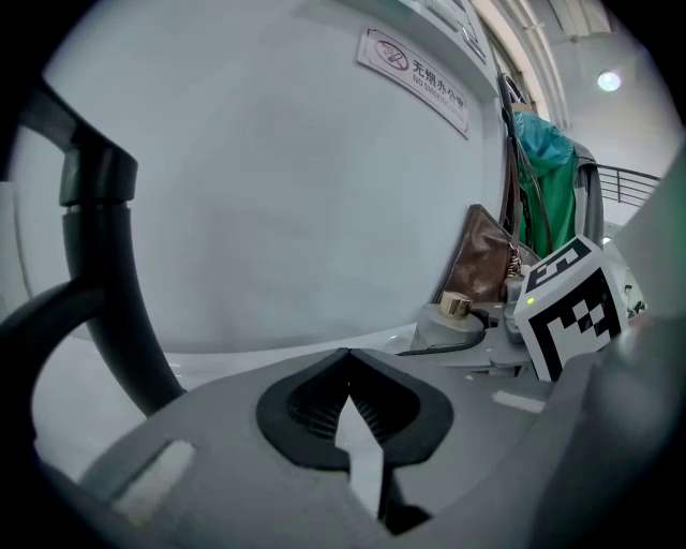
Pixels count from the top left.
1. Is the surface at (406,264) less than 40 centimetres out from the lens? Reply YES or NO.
YES
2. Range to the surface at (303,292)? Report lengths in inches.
6.8 inches
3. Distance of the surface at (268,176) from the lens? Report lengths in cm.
12.8 centimetres
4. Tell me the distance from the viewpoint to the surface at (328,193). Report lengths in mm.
155 millimetres
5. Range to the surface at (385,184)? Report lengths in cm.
17.7 centimetres
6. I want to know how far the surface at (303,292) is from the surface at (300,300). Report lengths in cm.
1.1 centimetres
